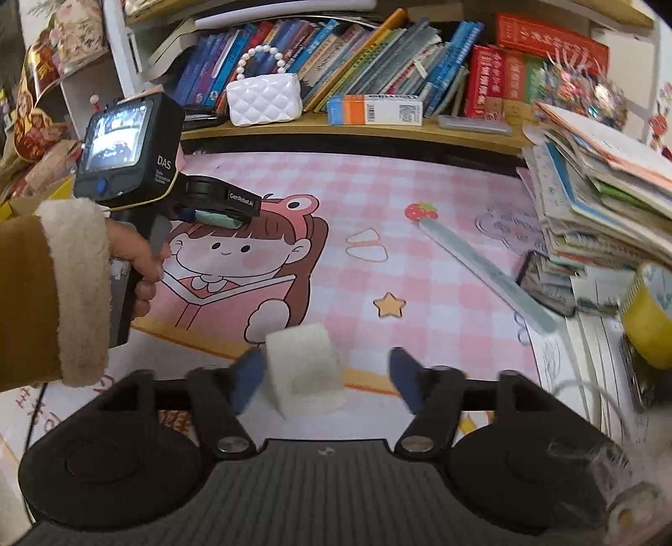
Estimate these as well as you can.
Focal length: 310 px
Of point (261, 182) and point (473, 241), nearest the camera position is point (473, 241).
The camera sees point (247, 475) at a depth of 4.8 cm.
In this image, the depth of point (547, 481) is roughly 3.8 cm.
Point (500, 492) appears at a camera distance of 3.9 cm.
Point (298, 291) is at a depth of 26.9 cm.
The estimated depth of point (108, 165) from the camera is 16.2 cm.
